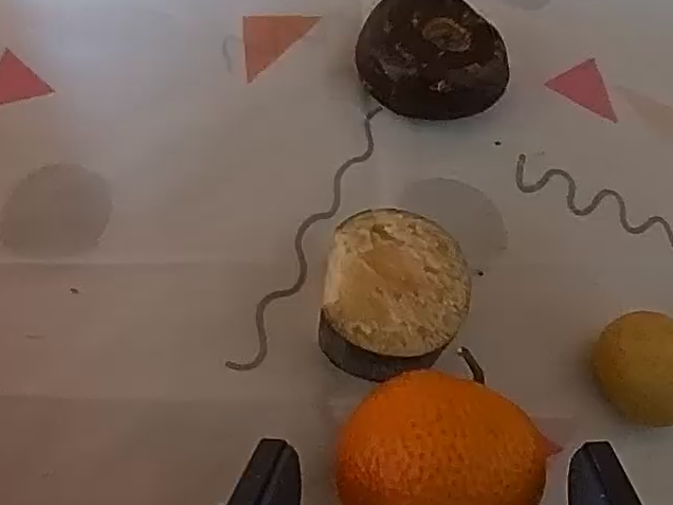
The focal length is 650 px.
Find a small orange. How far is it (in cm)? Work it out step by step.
Position in the image: (439, 461)
Opposite edges: (339, 437), (538, 500)
Size in the image = sqrt((538 - 339)**2 + (500 - 437)**2) = 209 px
Actual size ~ 3.7 cm
Distance from the camera = focal length * actual size / size in the image = 650 * 3.7 / 209 = 11.5 cm
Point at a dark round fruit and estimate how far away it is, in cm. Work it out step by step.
Position in the image: (428, 54)
Opposite edges: (356, 52), (506, 52)
Size in the image = 506 - 356 = 150 px
Actual size ~ 4.3 cm
Distance from the camera = focal length * actual size / size in the image = 650 * 4.3 / 150 = 18.6 cm
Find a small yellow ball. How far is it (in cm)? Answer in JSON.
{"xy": [646, 360], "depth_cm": 14.3}
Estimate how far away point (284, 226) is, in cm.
15.9
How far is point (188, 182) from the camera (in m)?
0.16
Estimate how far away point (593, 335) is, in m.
0.16
